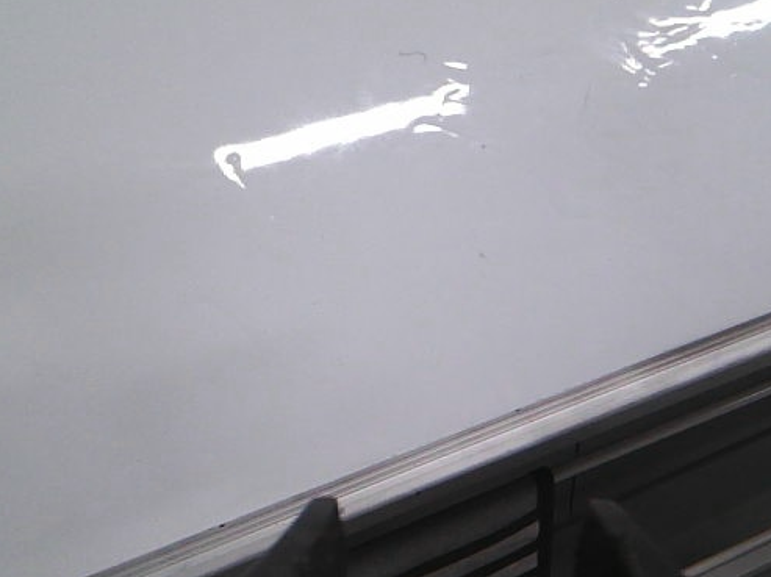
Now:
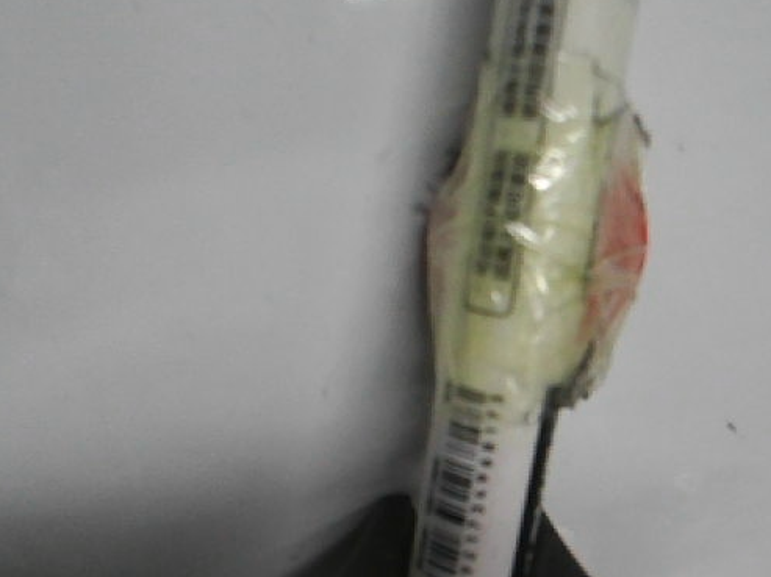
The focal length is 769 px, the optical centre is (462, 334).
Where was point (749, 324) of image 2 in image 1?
[473, 213]
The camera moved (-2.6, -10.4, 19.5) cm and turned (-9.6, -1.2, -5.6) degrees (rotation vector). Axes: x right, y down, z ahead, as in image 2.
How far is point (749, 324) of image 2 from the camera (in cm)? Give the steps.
In image 1: (473, 213)
Lens distortion: small
With the camera's turn undone = (473, 213) rotated by (9.6, 1.2, 5.6) degrees = (509, 79)
Disparity in y = 79 − 324 = -245 px
Pixels from centre = 79 − 334 = -255 px
Depth = (focal length × move down − pixels from centre × move ahead) / disparity = (769 × (-10.4) − (-255) × 19.5) / (-245) = (-7997.6 − (-4972.5)) / (-245) = -3025.1 / (-245) = 12.3 cm
